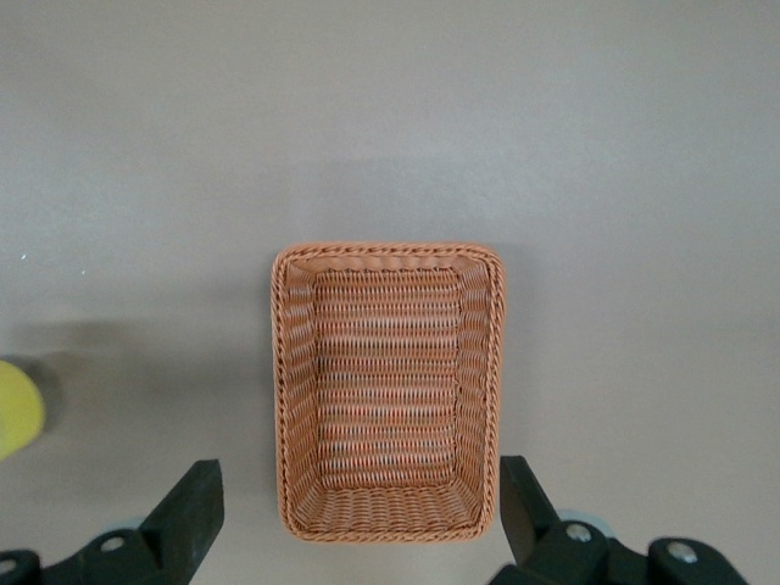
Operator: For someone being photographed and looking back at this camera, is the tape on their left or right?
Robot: right
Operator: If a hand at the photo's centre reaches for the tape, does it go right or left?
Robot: left
